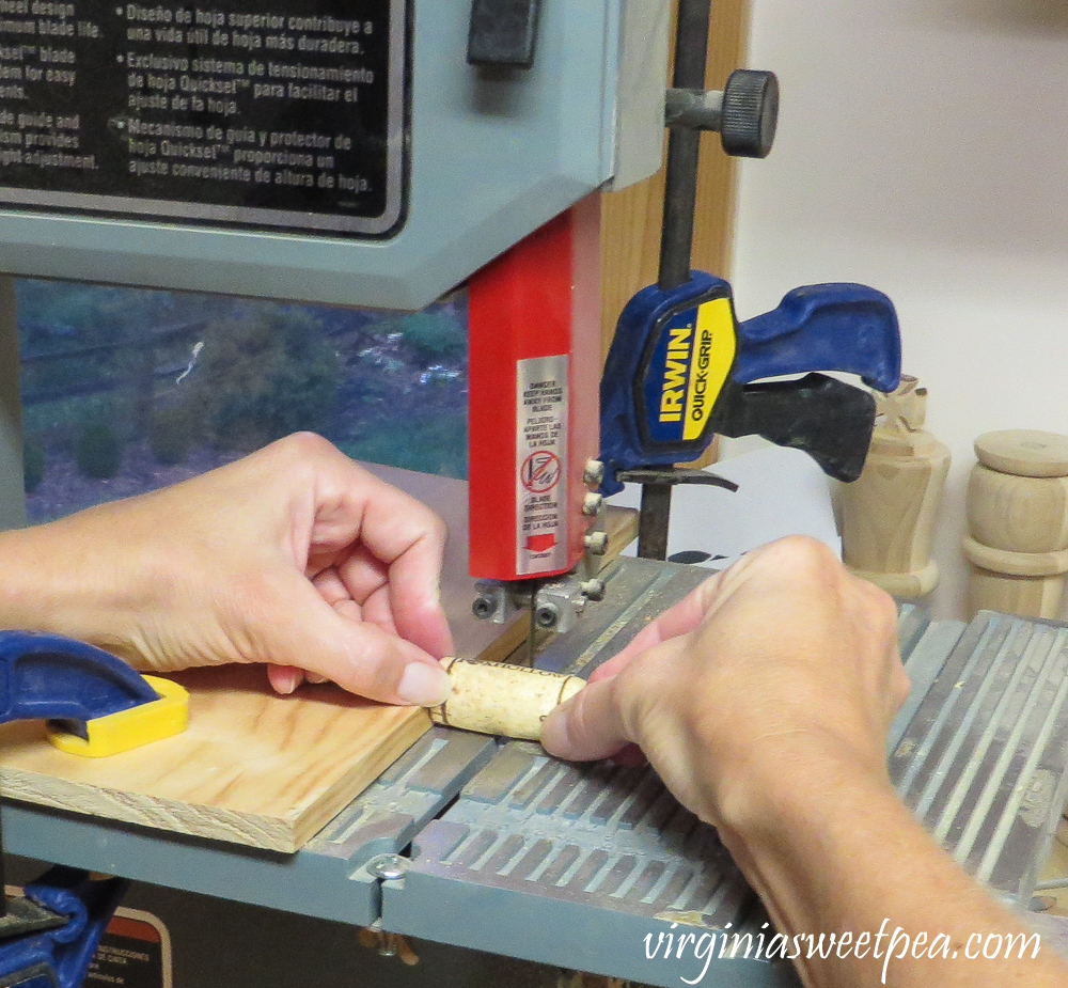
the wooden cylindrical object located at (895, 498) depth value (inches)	41.3
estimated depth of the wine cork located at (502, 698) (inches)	22.5
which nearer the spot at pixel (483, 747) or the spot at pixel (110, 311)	spot at pixel (483, 747)
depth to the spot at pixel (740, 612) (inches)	20.7
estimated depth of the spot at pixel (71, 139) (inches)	21.8
